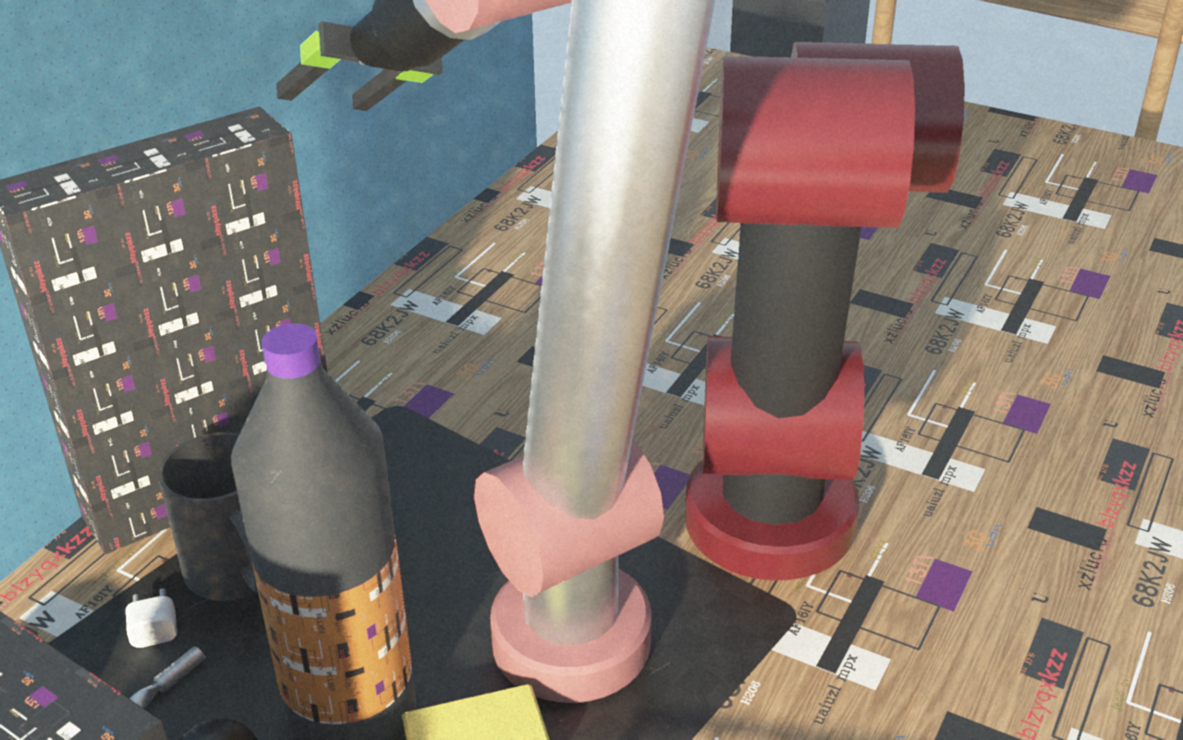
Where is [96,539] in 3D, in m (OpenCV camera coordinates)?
(-0.386, 0.132, 1.094)

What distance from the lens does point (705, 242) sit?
1.45m

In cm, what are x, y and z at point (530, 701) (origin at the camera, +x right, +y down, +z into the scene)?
(-4.1, 21.9, 92.9)

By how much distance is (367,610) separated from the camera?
85.4 centimetres

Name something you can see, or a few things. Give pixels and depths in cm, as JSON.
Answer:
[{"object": "mug", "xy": [208, 521], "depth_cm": 99.6}, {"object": "bottle", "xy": [323, 548], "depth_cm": 81.1}]

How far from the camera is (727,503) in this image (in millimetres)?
1073

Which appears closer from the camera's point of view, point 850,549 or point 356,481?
point 356,481

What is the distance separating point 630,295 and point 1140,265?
0.85m

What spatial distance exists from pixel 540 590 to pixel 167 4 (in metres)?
0.77

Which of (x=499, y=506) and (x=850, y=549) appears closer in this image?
(x=499, y=506)

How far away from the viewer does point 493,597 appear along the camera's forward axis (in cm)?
104.5

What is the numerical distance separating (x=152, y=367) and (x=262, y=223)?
13.3cm

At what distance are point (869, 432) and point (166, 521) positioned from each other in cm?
58.2

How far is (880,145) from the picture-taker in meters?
0.81

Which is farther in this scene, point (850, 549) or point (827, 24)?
point (827, 24)

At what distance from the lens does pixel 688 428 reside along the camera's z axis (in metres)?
1.20

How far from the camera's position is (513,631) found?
970 mm

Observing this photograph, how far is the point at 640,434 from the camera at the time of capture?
3.929 feet
